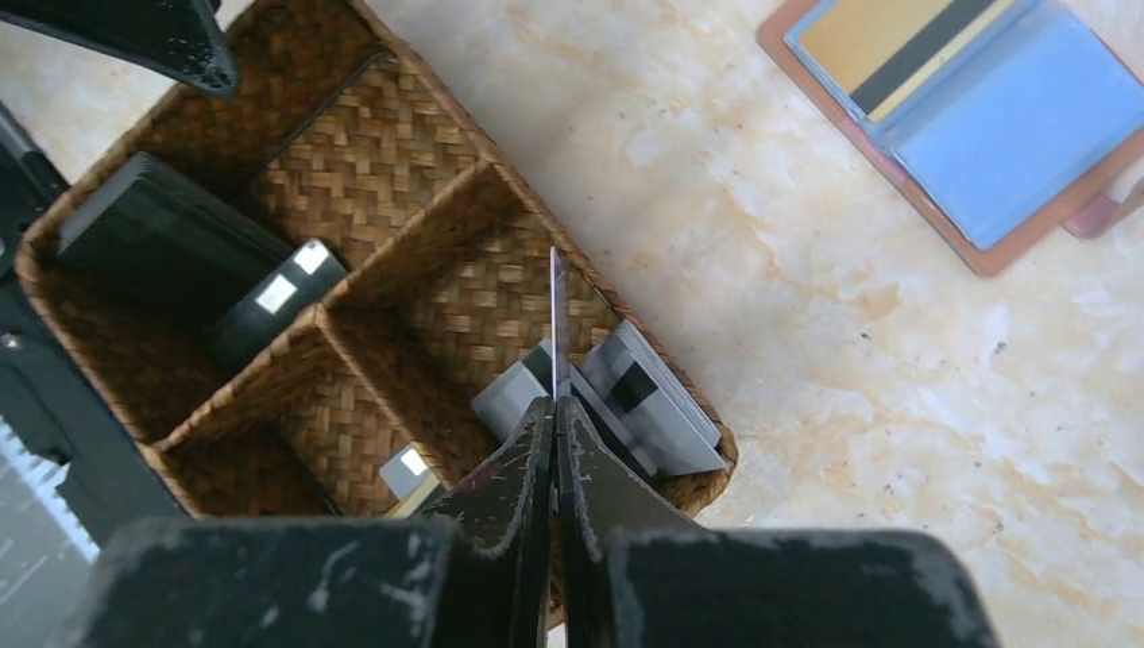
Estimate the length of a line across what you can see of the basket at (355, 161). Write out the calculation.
Physical size ≈ 19.2 cm
Opposite edges: (181, 502), (542, 202)
Size in the image = √((542 − 181)² + (502 − 202)²) = 469 px
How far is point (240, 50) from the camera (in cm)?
24.1
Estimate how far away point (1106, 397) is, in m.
0.26
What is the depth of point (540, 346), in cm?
29.2
